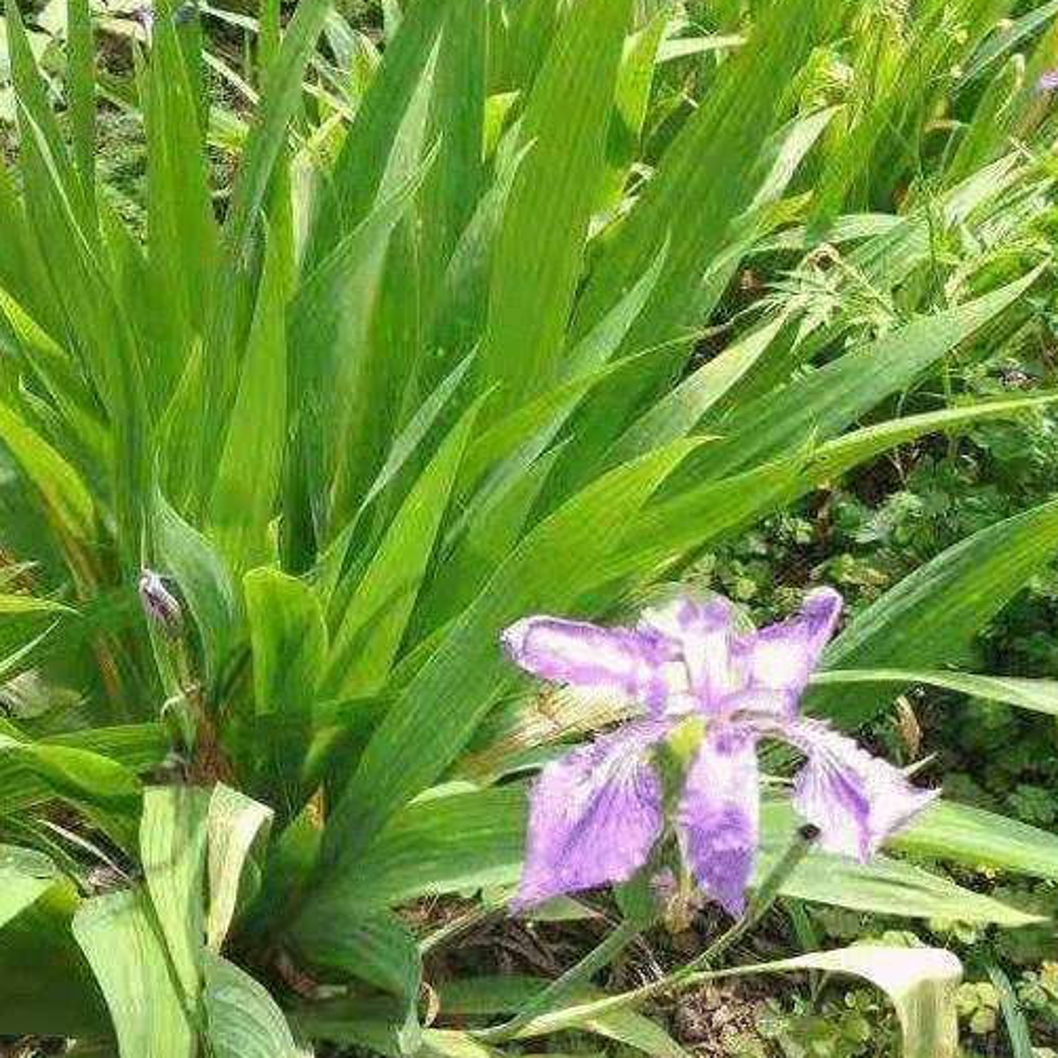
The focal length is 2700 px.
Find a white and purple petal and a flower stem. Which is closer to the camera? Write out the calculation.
White and purple petal: at (721, 814), depth: about 58.8 cm
Flower stem: at (694, 964), depth: about 67.0 cm
Comparison: 58.8 < 67.0
Answer: white and purple petal
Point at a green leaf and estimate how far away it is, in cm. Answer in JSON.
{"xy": [477, 654], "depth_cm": 75.1}
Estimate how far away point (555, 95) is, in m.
0.890
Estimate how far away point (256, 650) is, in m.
0.777
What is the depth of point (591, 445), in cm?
89.8
